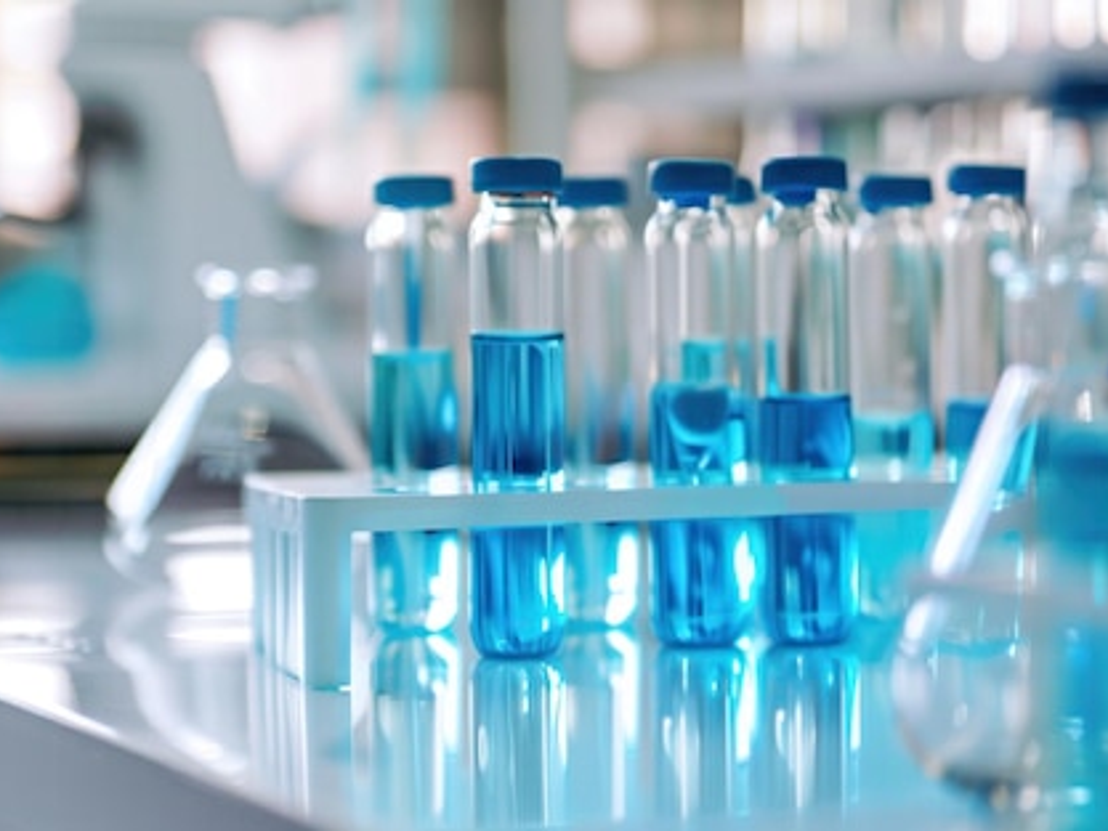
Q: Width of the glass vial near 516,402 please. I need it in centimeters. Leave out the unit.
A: 1.8
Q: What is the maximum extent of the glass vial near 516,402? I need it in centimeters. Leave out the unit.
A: 10.1
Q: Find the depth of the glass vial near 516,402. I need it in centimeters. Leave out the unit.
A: 70.7
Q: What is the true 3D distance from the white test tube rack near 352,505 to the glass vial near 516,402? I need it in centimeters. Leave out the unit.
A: 4.1
